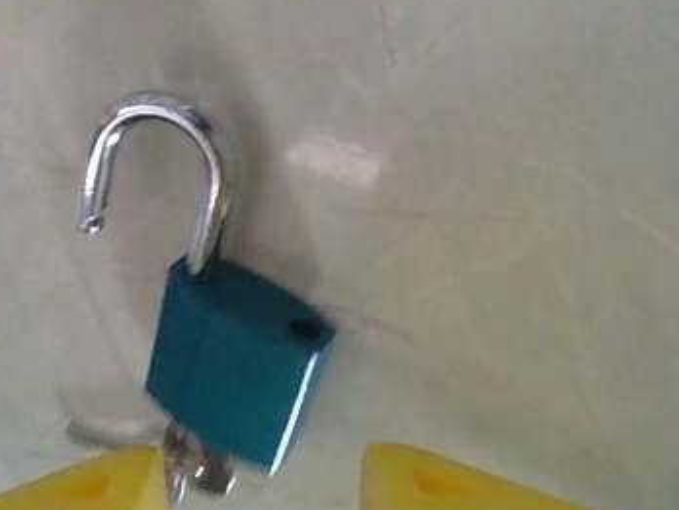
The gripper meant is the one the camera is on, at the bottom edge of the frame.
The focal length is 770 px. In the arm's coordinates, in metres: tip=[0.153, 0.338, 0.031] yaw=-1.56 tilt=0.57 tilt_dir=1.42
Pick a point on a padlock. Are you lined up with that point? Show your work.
Padlock: pixel (242, 344)
Where the gripper would land: (326, 409)
Error right in the image ≈ -0.011 m
Error up in the image ≈ 0.009 m
Image right, in the arm's axes = (cos(yaw), sin(yaw)) = (cos(-1.56), sin(-1.56)) = (0.011, -1.000)
Image up, in the arm's axes = (-sin(yaw), cos(yaw)) = (1.000, 0.011)
Move = error right · image right + error up · image up = -0.011 · (0.011, -1.000) + 0.009 · (1.000, 0.011) = (0.009, 0.011) m
Goal = tip + move = (0.153, 0.338) + (0.009, 0.011) = (0.162, 0.349) m
Length of the move = √(0.009² + 0.011²) = 0.014 m
Lined up (within 0.02 m)? 0.014 < 0.02, so yes
